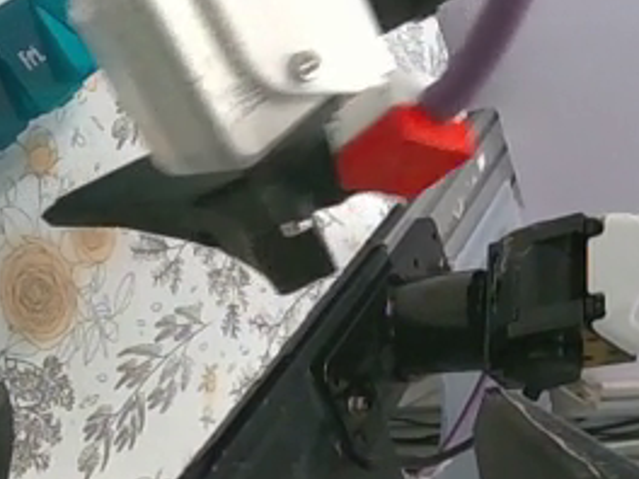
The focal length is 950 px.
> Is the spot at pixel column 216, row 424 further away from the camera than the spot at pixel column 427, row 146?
yes
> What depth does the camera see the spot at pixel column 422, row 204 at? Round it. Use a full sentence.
The image puts the spot at pixel column 422, row 204 at a depth of 27 inches.
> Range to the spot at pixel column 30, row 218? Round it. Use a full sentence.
The estimated depth of the spot at pixel column 30, row 218 from the camera is 14 inches.
